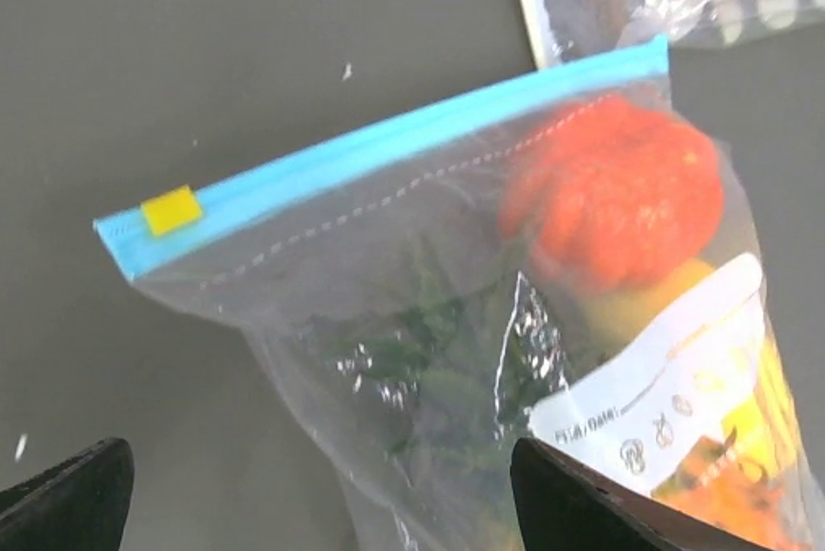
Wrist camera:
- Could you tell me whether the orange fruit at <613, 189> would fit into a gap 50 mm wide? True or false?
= False
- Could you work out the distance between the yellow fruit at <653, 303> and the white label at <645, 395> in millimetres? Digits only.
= 41
